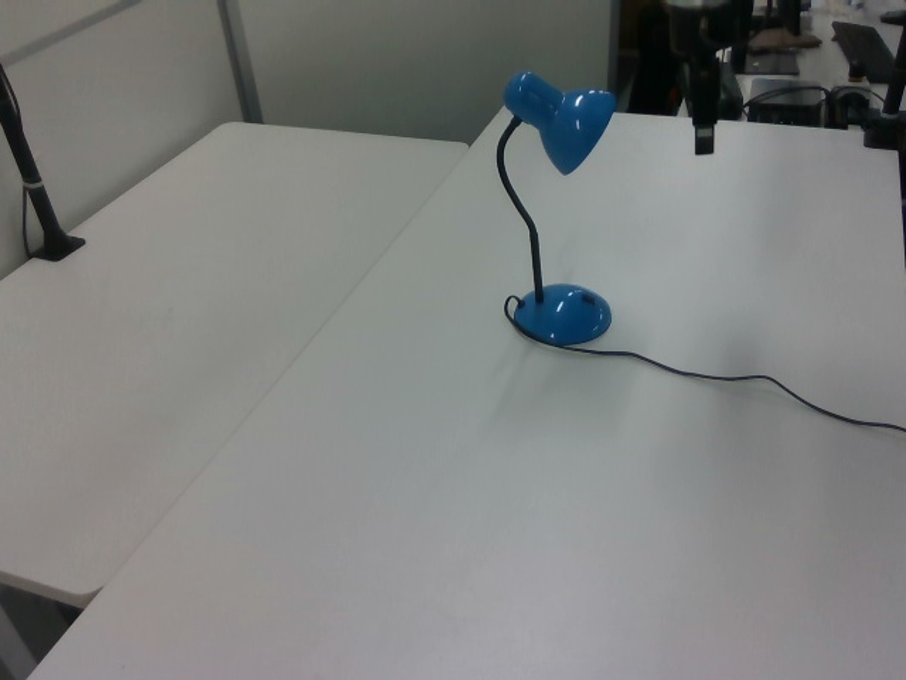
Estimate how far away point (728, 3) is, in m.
0.950
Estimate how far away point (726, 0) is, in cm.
94.2
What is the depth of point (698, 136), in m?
0.996
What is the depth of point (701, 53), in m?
0.958
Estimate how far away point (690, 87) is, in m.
0.991
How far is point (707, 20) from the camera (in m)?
0.939
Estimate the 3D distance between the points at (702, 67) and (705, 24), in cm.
4.7
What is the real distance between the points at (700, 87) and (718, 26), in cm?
6.7
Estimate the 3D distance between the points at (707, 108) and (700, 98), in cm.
12.8
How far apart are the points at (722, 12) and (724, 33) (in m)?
0.023
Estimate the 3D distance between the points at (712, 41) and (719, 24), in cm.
1.9
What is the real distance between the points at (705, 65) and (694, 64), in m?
0.013
